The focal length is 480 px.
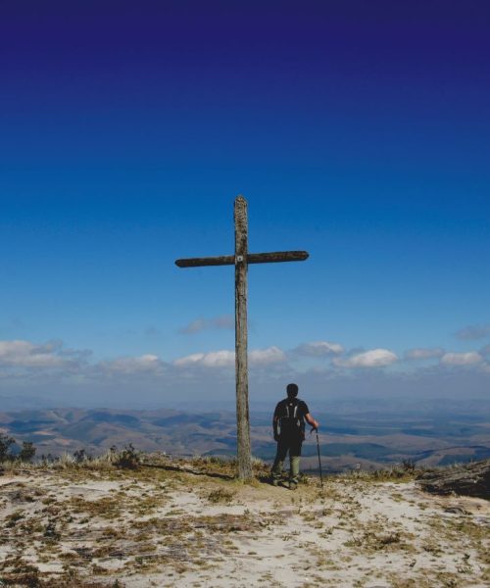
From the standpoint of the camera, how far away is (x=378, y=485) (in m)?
15.8

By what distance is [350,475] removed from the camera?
1786cm

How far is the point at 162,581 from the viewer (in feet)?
25.1

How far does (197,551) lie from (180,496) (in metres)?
3.87

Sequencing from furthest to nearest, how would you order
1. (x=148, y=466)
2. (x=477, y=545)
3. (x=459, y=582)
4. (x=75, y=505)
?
1. (x=148, y=466)
2. (x=75, y=505)
3. (x=477, y=545)
4. (x=459, y=582)

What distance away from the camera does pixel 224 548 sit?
937 cm

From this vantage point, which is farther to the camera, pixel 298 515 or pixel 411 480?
pixel 411 480

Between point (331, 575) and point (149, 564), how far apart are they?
3.11 meters

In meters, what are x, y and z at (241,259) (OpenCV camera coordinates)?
(-0.11, -1.09, 15.15)

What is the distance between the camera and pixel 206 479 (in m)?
14.8

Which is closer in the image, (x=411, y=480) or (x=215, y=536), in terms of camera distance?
(x=215, y=536)

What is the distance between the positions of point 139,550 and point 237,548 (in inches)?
73.4

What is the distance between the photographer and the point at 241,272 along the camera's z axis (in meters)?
15.0

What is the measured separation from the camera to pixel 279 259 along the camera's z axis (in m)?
14.9

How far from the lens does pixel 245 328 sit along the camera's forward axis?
1481cm

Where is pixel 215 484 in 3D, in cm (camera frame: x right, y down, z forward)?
(-87, 557, 1413)

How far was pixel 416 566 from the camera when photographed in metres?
8.66

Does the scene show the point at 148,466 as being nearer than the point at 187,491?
No

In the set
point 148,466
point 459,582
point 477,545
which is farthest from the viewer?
point 148,466

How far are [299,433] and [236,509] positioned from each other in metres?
3.58

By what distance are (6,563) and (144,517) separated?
3304mm

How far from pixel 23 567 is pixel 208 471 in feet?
27.7

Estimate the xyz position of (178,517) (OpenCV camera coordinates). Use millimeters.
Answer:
(-1524, 5158, 11141)
